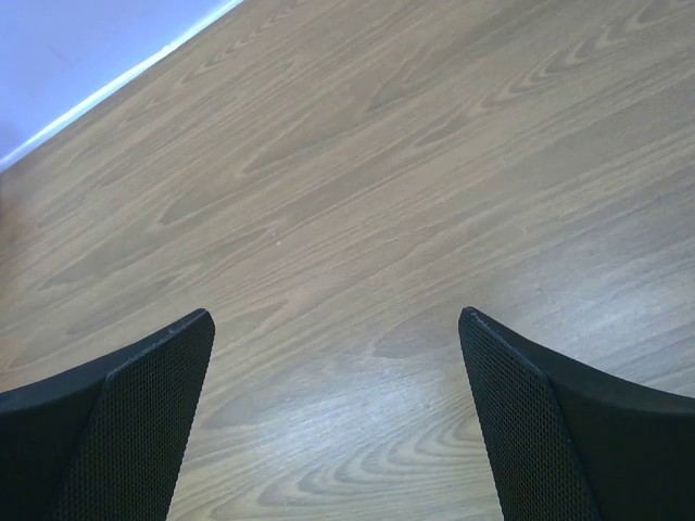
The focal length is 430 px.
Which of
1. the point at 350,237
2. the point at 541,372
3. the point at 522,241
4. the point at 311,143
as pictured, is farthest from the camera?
the point at 311,143

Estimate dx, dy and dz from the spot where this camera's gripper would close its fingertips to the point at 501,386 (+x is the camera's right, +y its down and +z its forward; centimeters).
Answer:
(4.5, 1.2, -4.0)

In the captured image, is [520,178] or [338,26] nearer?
[520,178]

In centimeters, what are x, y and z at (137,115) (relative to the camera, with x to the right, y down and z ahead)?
(-26.1, -18.0, 51.7)

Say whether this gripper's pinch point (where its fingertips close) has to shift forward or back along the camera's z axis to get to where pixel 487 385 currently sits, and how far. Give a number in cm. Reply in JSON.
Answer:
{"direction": "back", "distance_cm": 2.9}

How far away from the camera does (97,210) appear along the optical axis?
49.2cm

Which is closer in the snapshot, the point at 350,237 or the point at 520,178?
the point at 520,178

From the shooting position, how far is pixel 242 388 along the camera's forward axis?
0.34m

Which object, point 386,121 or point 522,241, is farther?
point 386,121

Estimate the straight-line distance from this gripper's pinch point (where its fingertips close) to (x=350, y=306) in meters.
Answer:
0.17

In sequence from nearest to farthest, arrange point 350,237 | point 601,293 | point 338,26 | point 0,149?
1. point 601,293
2. point 350,237
3. point 338,26
4. point 0,149

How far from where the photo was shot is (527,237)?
0.28 m

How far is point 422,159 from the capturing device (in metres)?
0.34

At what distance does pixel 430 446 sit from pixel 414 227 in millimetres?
152

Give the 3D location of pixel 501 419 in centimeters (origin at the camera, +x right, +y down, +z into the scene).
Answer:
(3.9, 4.0, 10.9)

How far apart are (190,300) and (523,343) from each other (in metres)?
0.34

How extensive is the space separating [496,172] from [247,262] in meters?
0.22

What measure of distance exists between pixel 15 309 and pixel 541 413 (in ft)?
1.97

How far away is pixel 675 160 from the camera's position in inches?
10.30

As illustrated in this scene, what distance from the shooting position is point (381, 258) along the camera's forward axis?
0.32 meters

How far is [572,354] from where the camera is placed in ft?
0.83

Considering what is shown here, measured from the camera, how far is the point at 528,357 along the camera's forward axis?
97mm

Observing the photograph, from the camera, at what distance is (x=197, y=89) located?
19.03 inches

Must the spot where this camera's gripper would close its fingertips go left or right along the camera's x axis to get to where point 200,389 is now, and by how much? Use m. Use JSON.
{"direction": "left", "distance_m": 0.042}

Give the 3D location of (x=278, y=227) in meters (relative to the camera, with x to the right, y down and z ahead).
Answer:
(-0.063, -0.031, 0.373)

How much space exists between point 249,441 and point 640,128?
351 millimetres

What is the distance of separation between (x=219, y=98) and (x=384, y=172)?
231mm
